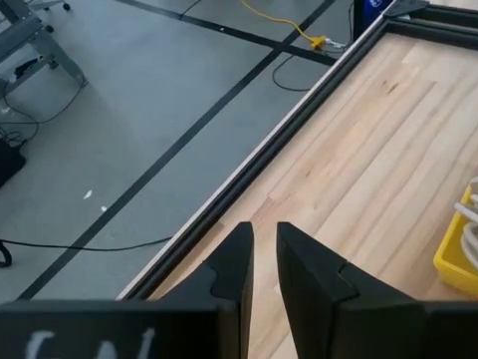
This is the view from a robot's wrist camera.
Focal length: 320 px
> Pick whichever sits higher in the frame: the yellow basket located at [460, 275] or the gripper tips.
The gripper tips.
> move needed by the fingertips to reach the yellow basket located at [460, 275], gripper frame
Right: 8.3 inches; down: 5.5 inches; forward: 6.7 inches.
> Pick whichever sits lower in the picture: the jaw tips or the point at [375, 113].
The jaw tips.
